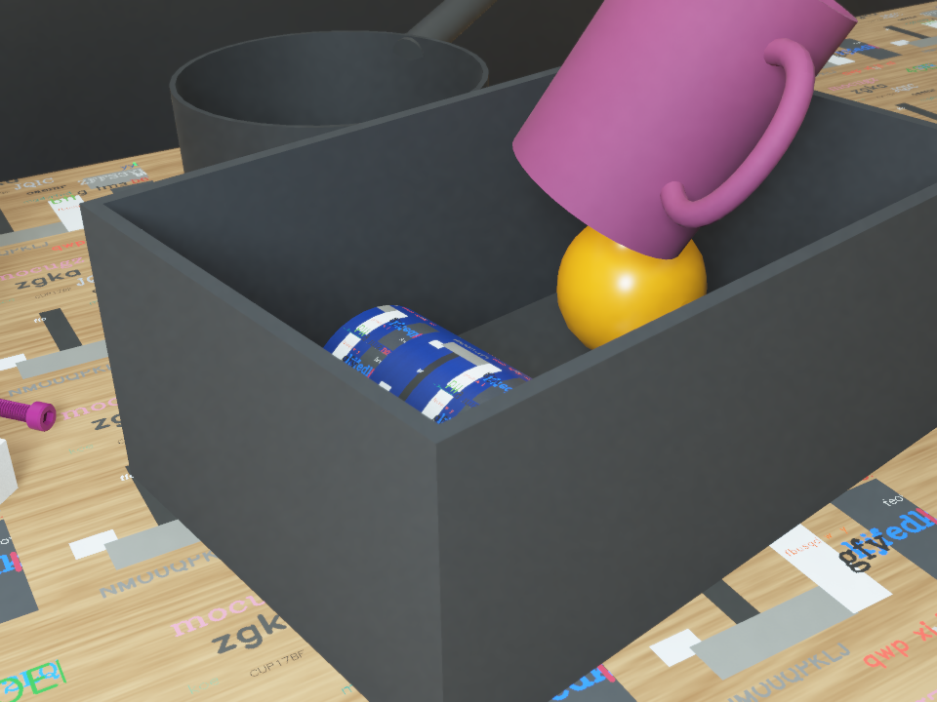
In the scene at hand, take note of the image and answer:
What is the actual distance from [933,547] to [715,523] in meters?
0.10

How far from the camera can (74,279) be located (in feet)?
2.08

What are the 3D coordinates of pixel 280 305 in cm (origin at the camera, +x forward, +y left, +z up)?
(49.1, 7.9, 1.9)

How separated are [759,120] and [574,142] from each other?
7.0 centimetres

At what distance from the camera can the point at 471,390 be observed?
0.41 metres

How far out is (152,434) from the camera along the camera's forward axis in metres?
0.44

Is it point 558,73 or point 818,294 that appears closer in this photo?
point 818,294

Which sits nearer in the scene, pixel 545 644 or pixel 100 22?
pixel 545 644

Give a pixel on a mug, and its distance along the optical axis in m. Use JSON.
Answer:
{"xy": [675, 112], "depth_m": 0.437}

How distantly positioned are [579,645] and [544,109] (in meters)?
0.21

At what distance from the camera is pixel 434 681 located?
0.33 metres

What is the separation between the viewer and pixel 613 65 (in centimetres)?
44.3

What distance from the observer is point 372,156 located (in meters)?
0.49

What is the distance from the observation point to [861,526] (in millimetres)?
447

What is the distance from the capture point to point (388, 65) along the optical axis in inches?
27.86

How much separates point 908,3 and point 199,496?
136.2cm

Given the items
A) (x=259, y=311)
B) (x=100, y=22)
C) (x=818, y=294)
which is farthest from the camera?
(x=100, y=22)

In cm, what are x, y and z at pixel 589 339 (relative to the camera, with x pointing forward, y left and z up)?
(52.8, -5.4, 0.5)
